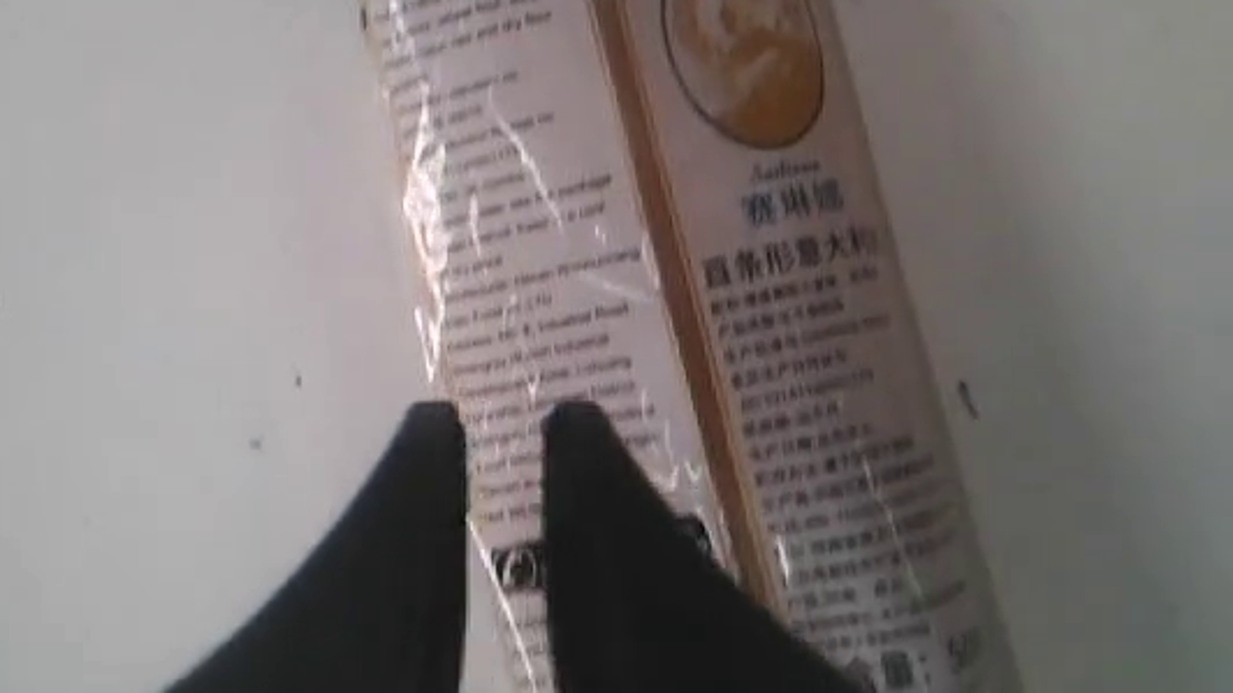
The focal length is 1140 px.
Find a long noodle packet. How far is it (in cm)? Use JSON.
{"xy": [643, 205], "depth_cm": 20.4}
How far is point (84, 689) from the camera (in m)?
0.25
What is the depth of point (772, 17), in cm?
21.3
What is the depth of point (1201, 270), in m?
0.23
